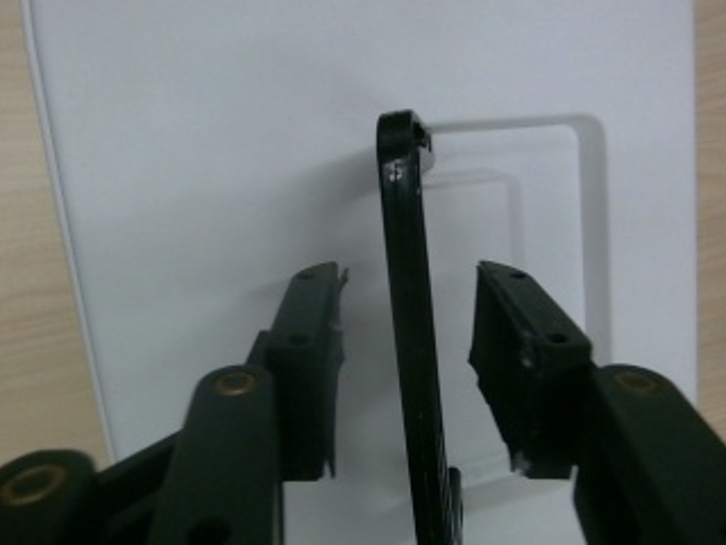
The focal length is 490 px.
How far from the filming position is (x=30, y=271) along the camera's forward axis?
0.757 feet

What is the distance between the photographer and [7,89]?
218 mm

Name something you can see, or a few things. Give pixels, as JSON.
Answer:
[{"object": "thin black handle", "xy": [409, 296]}]

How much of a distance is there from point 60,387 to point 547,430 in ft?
0.805

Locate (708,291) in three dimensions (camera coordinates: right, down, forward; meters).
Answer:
(0.238, 0.013, 0.337)

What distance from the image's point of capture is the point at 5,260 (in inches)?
8.95

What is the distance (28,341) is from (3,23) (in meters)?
0.145

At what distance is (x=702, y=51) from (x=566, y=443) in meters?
0.337

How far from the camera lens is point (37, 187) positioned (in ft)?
0.743

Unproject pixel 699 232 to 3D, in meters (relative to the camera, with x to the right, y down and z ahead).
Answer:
(0.226, -0.027, 0.329)

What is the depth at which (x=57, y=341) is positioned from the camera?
23.8cm

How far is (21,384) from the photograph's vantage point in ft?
0.777

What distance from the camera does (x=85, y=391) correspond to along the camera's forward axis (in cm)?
24.4

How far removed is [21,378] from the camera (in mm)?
236

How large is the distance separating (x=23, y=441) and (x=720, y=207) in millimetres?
438
